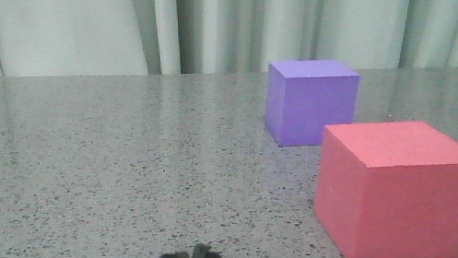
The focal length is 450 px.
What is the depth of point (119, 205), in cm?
30.1
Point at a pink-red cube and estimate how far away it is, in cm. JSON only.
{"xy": [400, 184], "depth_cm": 21.9}
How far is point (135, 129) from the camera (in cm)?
43.4
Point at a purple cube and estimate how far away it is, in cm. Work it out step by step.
Location: (311, 92)
Opposite edges: (266, 103), (355, 103)
Size in pixels = 355 - 266 = 89 px
Physical size ≈ 7.8 cm
Depth = focal length · physical size / size in pixels = 450 · 7.8 / 89 = 39.4 cm
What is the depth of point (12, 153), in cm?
38.4
